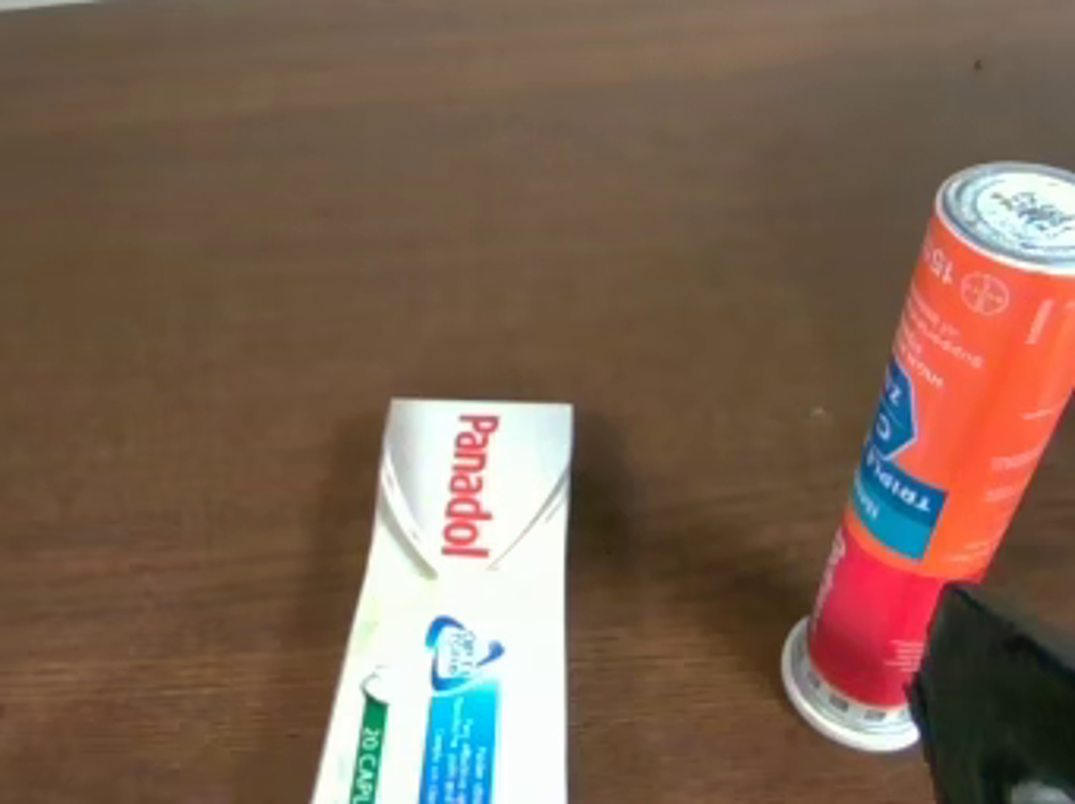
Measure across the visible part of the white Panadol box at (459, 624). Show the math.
True size ≈ 4.6 cm
Endpoints: (353, 624), (561, 625)
Size in the image = √((561 - 353)² + (625 - 624)²) = 208 px
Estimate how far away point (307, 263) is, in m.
0.383
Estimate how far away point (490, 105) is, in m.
0.462
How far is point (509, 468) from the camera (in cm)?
26.0
